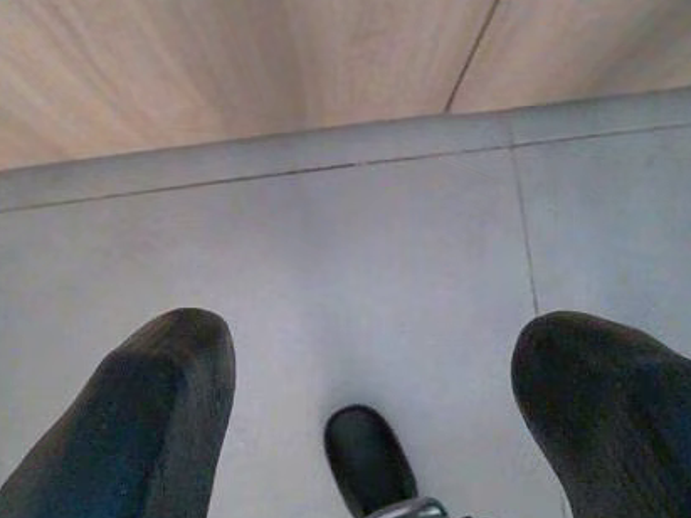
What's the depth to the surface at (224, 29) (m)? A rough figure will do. Depth: 0.42 m.
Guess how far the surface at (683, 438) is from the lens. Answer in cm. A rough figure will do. About 6 cm.
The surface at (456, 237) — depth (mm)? Approximately 669 mm.
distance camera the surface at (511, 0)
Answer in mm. It's 434 mm away.
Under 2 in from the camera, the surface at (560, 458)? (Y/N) N
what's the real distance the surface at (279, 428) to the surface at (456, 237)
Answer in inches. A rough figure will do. Close to 10 in.
